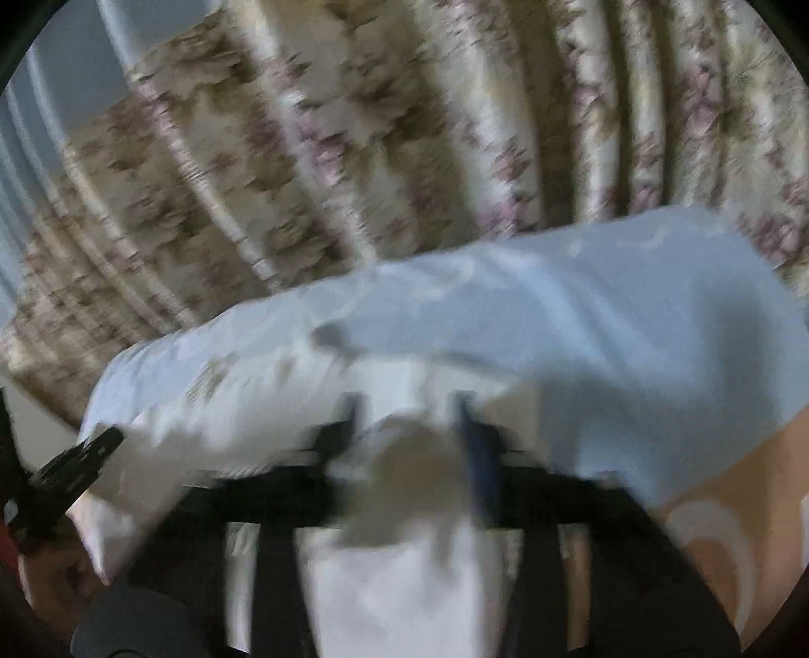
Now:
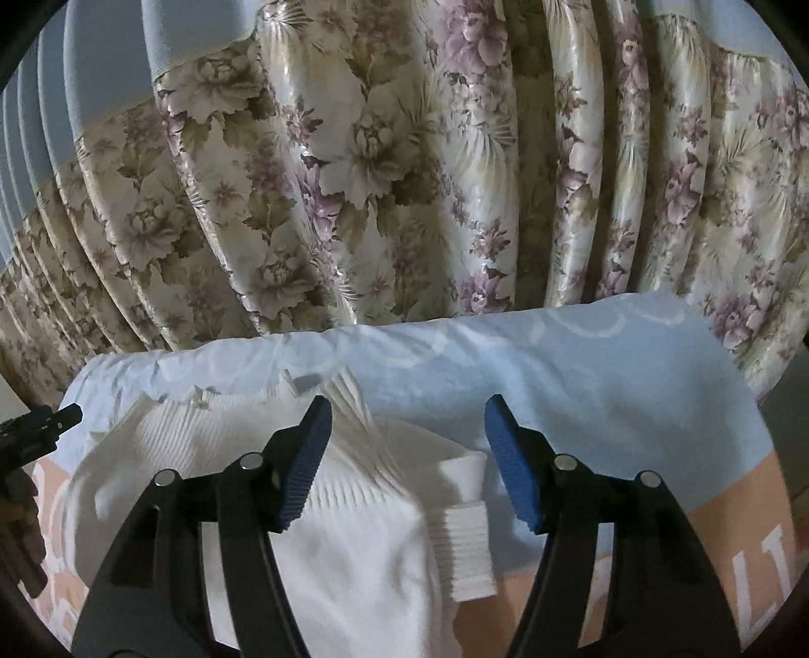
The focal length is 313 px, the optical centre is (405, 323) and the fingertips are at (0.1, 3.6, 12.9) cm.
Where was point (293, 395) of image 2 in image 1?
[312, 348]
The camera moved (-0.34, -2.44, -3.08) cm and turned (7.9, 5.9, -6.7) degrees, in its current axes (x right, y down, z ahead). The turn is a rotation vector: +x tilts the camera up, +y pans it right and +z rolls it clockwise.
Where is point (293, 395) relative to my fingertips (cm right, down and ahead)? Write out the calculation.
Match in image 1: (312, 348)
Lens distortion: too large to triangulate
Depth ~ 27.0 cm
Right of the camera ~ -10.3 cm
Down from the camera ~ 6.6 cm
From the fingertips = (right, down, depth) - fingertips = (-10.3, 6.6, 27.0) - (0.1, 3.6, 12.9) = (-10.4, 3.0, 14.1) cm
Between the fingers? no
